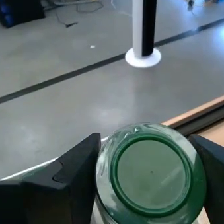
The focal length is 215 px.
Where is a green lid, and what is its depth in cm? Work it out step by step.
Location: (150, 174)
Edges: (95, 173), (205, 173)
Size in the image = 205 − 95 = 110 px
Real size ≈ 4.2 cm
Depth = focal length × real size / size in the image = 215 × 4.2 / 110 = 8.2 cm
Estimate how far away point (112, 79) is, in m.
1.630
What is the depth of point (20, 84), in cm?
166.4
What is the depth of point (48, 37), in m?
2.097
